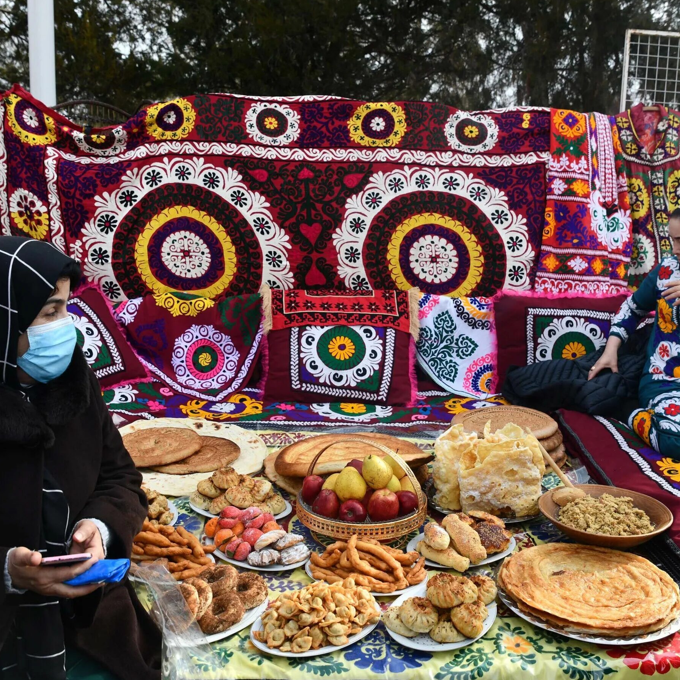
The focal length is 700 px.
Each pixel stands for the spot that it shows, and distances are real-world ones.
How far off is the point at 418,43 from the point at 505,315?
3783 mm

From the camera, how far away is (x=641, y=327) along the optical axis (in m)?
4.03

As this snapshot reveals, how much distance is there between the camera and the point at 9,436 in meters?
1.53

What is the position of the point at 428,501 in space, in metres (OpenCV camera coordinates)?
(0.33, 0.59, 2.57)

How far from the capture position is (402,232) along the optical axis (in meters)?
4.60

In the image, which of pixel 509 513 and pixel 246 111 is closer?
pixel 509 513

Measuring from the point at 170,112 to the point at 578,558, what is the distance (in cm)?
371

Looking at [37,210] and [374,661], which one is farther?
[37,210]

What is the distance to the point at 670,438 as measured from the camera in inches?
118

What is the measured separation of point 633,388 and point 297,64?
4.48 m

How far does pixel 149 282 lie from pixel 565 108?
4.76 metres

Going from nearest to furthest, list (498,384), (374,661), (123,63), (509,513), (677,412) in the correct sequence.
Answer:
1. (374,661)
2. (509,513)
3. (677,412)
4. (498,384)
5. (123,63)

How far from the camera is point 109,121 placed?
6028 millimetres

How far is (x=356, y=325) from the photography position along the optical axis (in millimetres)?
4105

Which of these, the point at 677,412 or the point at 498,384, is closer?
the point at 677,412

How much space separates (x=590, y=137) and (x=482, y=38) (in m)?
2.85

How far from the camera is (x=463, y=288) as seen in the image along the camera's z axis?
461 cm

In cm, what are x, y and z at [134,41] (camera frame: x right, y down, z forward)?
(-190, -276, 645)

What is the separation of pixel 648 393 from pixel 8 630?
2.96m

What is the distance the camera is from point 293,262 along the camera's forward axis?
459 centimetres

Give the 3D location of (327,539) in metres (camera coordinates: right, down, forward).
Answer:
(-0.04, 0.67, 2.35)

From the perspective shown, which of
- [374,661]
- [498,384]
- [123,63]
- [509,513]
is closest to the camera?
[374,661]

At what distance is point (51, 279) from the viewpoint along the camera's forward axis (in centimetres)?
161
